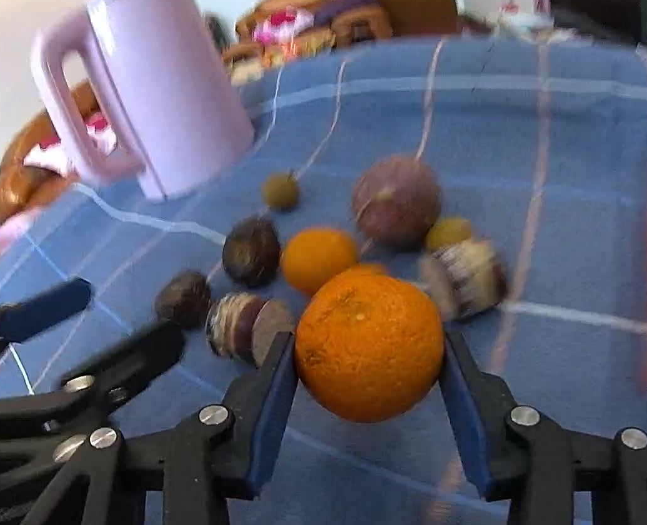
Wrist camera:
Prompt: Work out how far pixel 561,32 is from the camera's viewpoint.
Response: Depth: 129.5 cm.

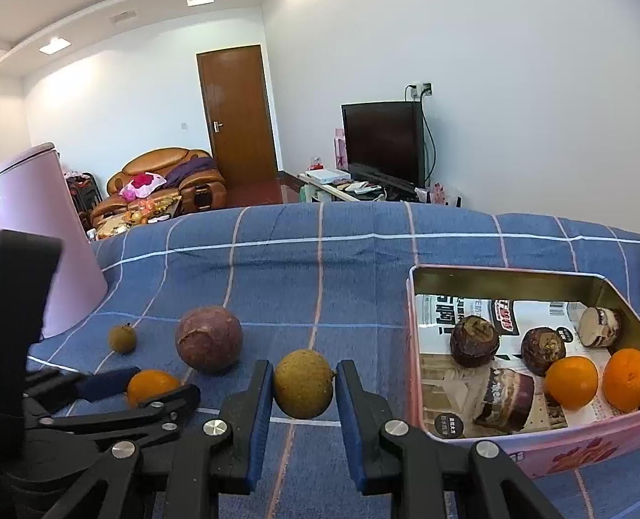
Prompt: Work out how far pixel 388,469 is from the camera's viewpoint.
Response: Depth: 6.1 cm.

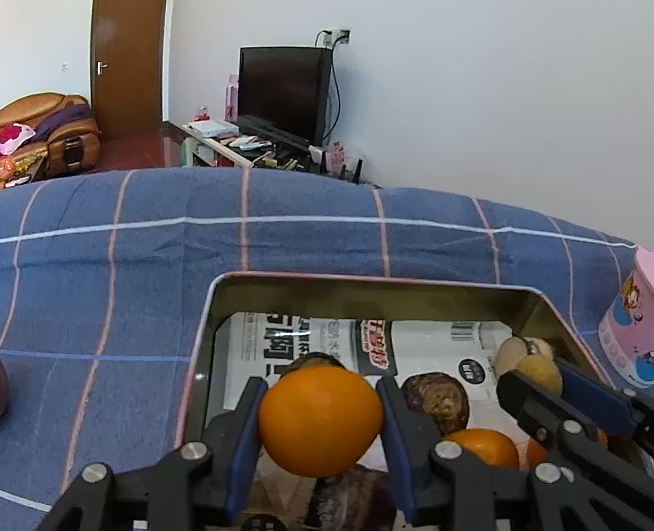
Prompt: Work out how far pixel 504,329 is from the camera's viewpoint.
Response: Depth: 21.4 cm.

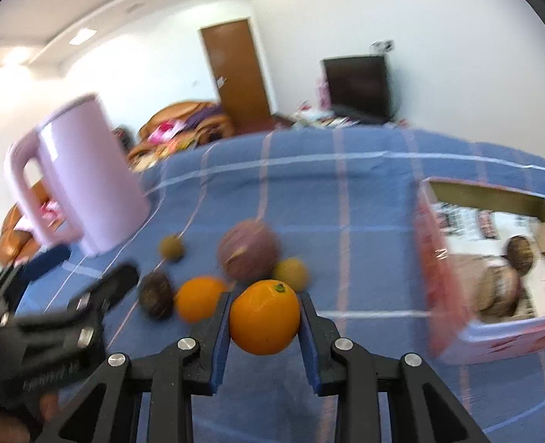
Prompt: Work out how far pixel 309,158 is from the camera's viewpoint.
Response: Depth: 26.7 cm.

